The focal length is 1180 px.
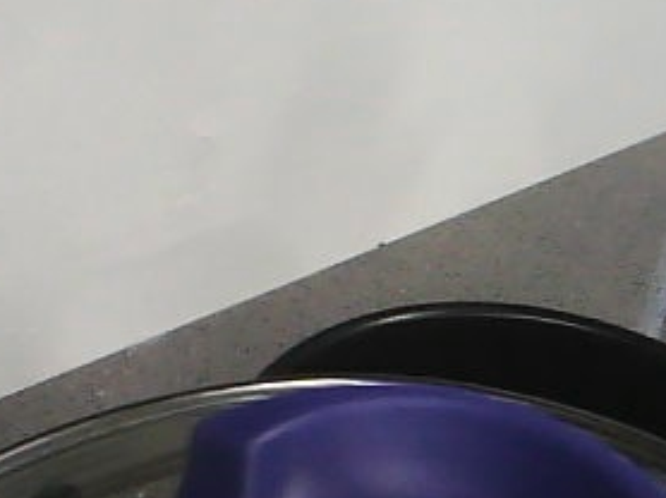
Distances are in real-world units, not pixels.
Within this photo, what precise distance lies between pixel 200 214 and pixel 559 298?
21.1 cm

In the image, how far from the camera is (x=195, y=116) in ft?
1.691

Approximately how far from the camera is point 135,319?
553 mm

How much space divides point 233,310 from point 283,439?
1.646ft

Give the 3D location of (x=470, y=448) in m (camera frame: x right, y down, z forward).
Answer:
(0.012, 0.017, 0.099)

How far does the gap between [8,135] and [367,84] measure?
0.651 feet

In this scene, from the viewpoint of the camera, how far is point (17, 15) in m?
0.430

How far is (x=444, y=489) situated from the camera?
98mm

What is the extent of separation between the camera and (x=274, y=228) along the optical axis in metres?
0.593

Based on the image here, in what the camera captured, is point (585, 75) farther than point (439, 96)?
Yes

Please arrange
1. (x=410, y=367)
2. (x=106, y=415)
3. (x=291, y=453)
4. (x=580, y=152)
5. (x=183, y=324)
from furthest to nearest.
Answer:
1. (x=580, y=152)
2. (x=183, y=324)
3. (x=410, y=367)
4. (x=106, y=415)
5. (x=291, y=453)

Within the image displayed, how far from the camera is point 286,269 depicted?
2.019 ft

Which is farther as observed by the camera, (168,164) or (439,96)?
(439,96)

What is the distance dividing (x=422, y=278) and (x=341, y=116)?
0.359 feet

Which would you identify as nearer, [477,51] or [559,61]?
[477,51]

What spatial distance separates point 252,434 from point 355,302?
1.701 ft

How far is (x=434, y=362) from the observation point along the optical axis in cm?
36.1

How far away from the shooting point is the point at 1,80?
1.437 feet

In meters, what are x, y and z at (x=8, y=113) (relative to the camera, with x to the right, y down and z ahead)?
(-0.121, -0.050, 0.447)

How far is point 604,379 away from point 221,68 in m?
0.232

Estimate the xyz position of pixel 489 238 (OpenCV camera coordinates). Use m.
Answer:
(0.092, -0.006, 0.689)

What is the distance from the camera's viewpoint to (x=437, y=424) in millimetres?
100

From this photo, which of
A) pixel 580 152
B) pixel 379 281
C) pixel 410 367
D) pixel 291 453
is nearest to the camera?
pixel 291 453
